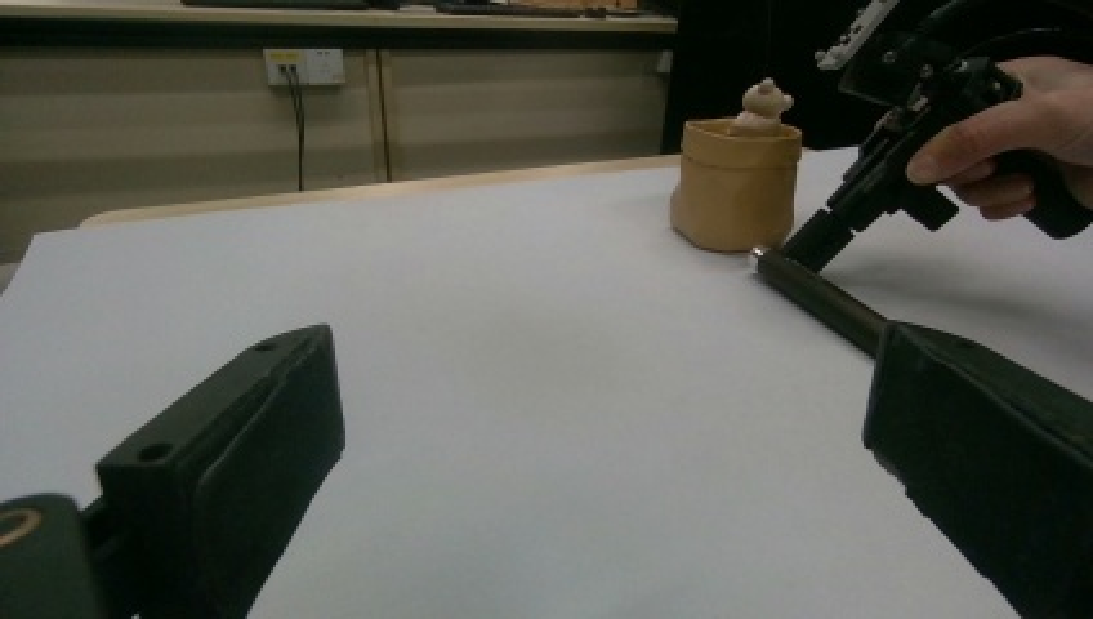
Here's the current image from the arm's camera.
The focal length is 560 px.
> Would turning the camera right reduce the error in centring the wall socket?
no
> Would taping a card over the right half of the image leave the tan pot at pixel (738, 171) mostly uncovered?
no
